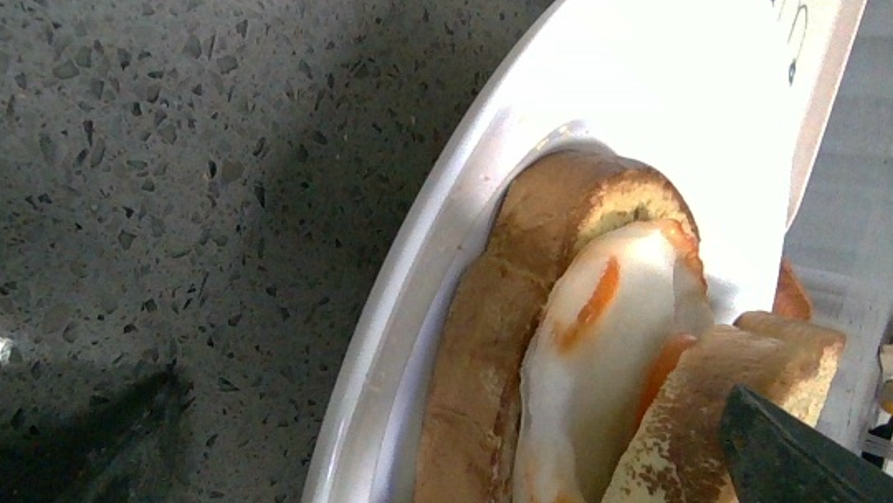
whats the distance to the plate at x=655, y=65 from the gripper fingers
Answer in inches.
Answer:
3.4 in
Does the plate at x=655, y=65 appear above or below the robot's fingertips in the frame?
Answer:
above
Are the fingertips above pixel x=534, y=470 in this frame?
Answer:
yes
